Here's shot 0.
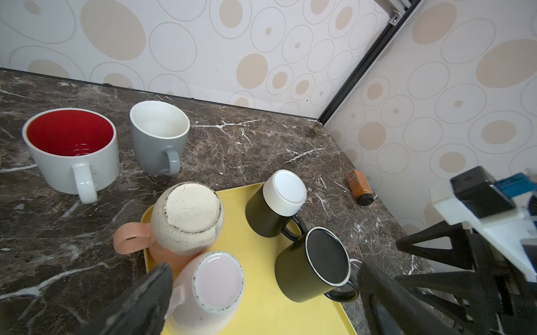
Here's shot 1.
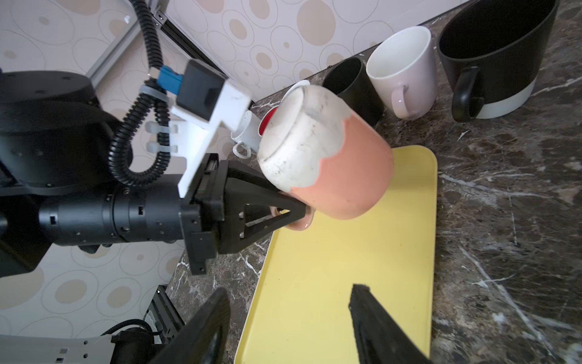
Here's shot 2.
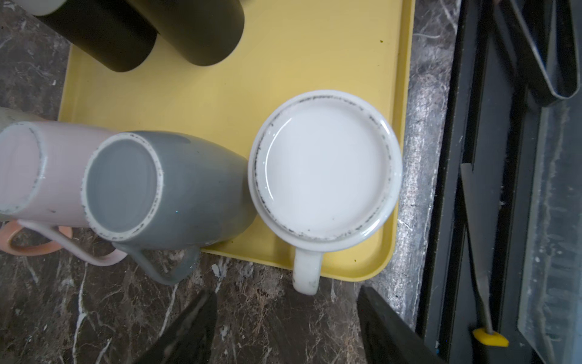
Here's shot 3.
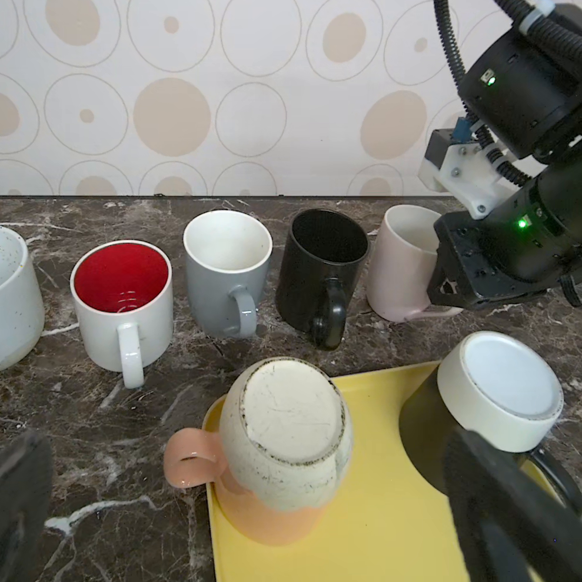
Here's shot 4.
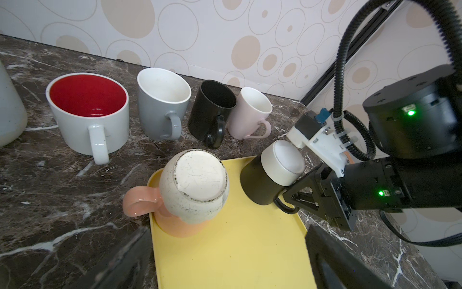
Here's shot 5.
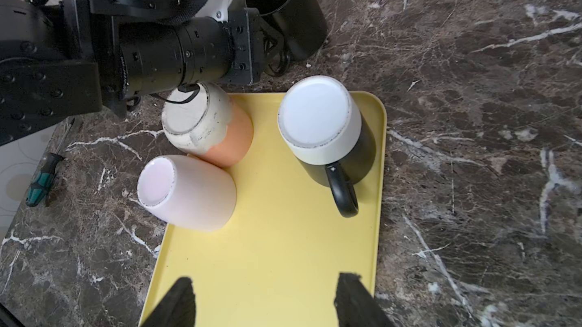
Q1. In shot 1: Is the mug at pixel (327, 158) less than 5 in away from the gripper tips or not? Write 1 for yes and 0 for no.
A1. 1

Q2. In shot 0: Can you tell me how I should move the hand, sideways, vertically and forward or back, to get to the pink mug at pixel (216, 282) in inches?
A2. Left: 1.9 in / down: 3.5 in / forward: 2.2 in.

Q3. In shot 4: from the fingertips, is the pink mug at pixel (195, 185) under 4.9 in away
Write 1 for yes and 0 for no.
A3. 1

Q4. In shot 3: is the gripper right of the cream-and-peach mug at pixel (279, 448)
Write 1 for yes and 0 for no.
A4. 0

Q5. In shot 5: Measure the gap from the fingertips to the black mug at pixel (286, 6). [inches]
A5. 11.2 in.

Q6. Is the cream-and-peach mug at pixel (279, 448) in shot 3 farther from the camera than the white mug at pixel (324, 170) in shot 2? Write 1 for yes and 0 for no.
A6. 1

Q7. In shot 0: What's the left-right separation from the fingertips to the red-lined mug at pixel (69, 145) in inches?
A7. Left: 11.2 in.

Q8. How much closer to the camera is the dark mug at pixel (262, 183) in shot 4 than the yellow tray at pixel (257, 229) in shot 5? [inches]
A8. 1.9 in.

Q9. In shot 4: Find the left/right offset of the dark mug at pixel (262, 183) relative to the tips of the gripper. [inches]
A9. Right: 2.5 in.

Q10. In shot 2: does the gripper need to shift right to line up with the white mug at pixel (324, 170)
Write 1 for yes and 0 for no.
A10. 1

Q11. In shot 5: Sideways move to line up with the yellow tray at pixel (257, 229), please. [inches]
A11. Left: 0.3 in.

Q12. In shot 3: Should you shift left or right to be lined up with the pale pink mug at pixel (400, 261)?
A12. Right.

